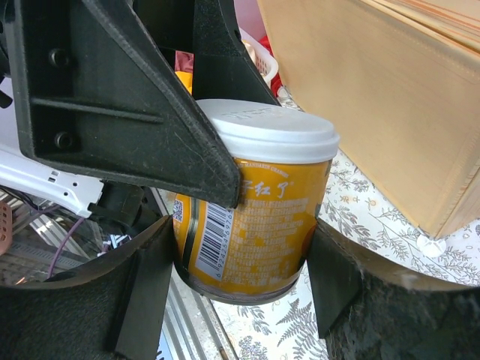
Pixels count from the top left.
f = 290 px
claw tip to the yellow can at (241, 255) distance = 4.1 cm
